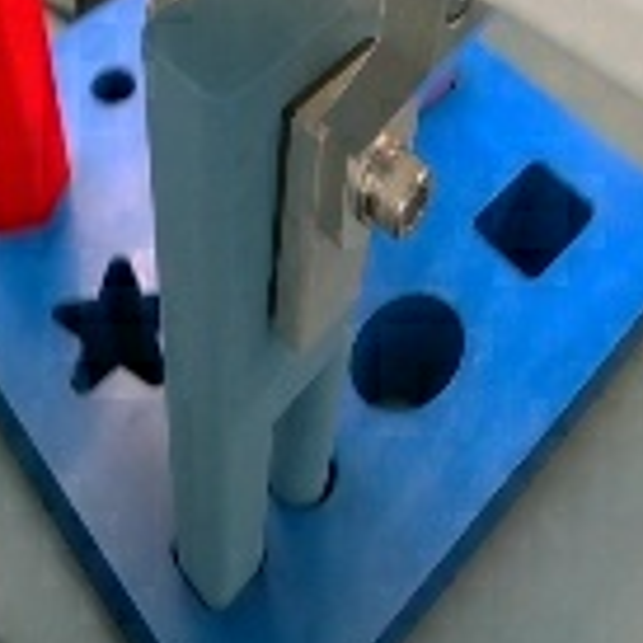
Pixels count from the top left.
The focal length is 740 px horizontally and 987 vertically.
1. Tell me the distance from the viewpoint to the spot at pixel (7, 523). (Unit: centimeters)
26 centimeters
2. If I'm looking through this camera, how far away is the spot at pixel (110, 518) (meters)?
0.21 meters
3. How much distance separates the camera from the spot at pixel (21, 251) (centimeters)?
26 centimeters
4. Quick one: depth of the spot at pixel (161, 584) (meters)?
0.21 meters
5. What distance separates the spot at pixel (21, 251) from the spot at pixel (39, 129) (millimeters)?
34 millimeters
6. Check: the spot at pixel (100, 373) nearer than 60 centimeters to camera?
yes
